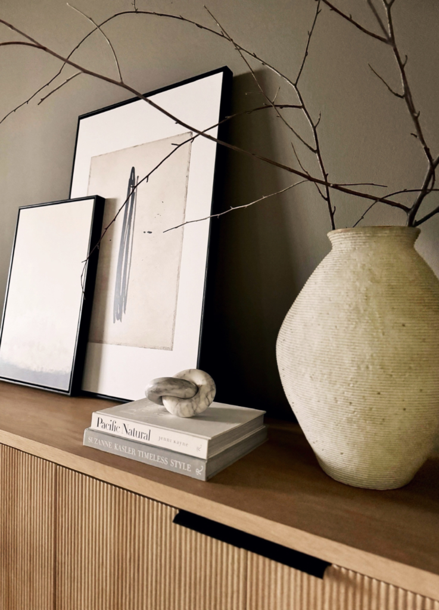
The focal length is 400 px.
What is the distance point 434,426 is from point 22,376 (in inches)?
43.3

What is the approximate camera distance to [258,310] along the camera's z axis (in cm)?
98

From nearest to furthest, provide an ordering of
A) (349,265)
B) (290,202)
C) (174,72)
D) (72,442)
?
(349,265), (72,442), (290,202), (174,72)

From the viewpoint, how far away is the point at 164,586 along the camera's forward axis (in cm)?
59

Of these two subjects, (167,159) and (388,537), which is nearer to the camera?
(388,537)

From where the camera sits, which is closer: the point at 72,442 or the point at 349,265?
the point at 349,265

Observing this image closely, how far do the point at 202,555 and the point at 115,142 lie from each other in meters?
1.07

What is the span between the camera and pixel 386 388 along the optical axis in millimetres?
510

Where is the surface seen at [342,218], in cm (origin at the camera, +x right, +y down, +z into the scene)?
(27, -19, 87)

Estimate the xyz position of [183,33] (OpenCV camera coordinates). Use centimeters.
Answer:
(-10, -76, 112)

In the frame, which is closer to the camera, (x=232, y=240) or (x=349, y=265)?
(x=349, y=265)

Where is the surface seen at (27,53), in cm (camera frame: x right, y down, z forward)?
(-72, -94, 149)

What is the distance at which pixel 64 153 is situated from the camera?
1.37m

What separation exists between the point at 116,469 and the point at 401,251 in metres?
0.54

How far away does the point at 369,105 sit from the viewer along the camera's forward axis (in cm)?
85

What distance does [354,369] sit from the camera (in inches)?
20.5

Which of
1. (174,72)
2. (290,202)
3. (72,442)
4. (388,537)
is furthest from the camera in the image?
(174,72)

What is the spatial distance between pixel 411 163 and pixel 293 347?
19.6 inches

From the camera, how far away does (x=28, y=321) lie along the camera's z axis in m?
1.23

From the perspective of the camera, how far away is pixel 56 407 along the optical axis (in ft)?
3.22

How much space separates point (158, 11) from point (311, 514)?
1331mm

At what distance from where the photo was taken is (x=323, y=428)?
0.56m

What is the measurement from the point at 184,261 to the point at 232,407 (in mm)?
375
